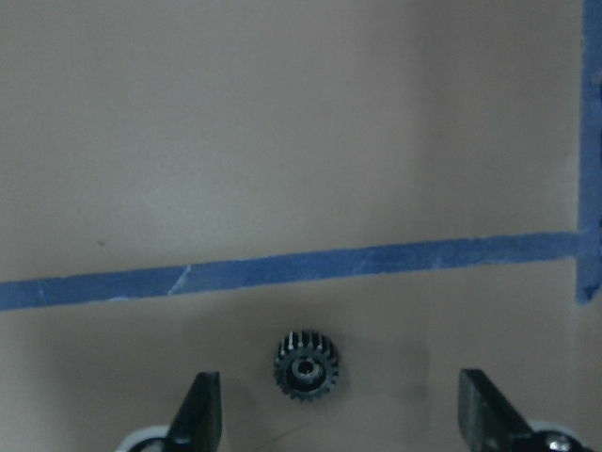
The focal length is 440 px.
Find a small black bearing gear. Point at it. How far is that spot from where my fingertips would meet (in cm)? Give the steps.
Where the fingertips would meet: at (337, 384), depth ≈ 16.0 cm
Small black bearing gear: at (306, 363), depth ≈ 14.9 cm
Forward = object depth - fingertip depth = 14.9 - 16.0 = -1.1 cm
Right of the fingertips ≈ -1.2 cm
Down from the fingertips ≈ -1.1 cm
Straight-line distance = sqrt(forward^2 + right^2 + down^2) = sqrt((-1.1)^2 + (-1.2)^2 + (-1.1)^2) = 2.0 cm
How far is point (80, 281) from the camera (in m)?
0.149
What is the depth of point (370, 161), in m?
0.142
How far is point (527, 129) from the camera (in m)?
0.141
